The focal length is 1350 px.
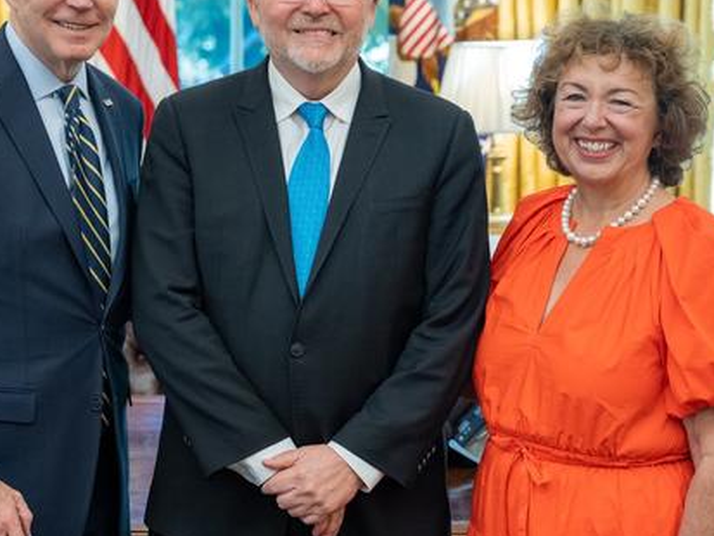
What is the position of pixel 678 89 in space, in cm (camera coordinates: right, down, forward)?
(45, -25, 193)

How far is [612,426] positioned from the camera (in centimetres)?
183

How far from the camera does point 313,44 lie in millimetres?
1961

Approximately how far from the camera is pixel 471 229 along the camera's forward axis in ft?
6.49

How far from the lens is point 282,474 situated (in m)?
1.87

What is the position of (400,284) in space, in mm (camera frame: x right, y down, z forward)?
(62, 24, 1949)

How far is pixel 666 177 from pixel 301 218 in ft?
1.75

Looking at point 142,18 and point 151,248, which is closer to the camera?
point 151,248

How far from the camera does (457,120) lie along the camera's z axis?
6.64 feet

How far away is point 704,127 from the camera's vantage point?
1979 mm

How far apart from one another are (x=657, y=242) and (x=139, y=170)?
792 mm

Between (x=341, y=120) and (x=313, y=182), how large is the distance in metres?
0.11

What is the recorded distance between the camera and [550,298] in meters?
1.94

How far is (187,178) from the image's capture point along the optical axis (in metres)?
1.97

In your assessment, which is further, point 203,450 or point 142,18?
point 142,18

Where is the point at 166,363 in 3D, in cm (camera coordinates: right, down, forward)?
(-27, 14, 191)

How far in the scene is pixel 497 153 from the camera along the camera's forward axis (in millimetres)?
4510

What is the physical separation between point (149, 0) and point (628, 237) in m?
2.95

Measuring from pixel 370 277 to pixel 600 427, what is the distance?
1.25 feet

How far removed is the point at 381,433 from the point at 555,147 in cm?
50

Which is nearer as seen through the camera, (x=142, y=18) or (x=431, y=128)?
(x=431, y=128)
